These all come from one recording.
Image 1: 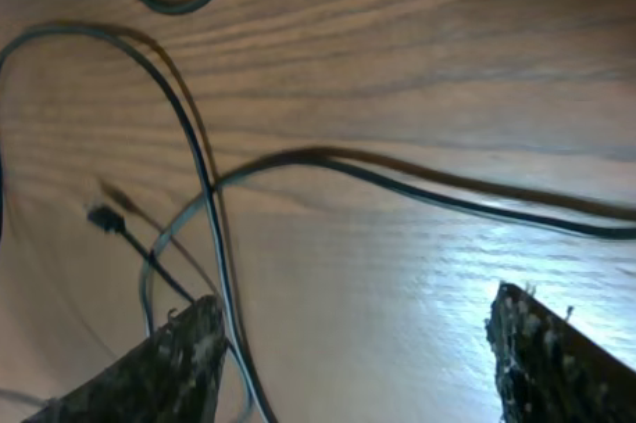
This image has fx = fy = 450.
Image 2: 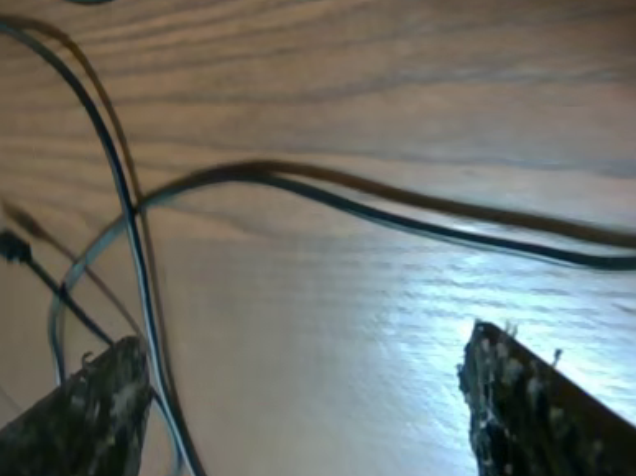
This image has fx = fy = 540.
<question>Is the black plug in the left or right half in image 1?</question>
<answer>Left</answer>
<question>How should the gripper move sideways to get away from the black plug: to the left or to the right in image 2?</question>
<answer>Right</answer>
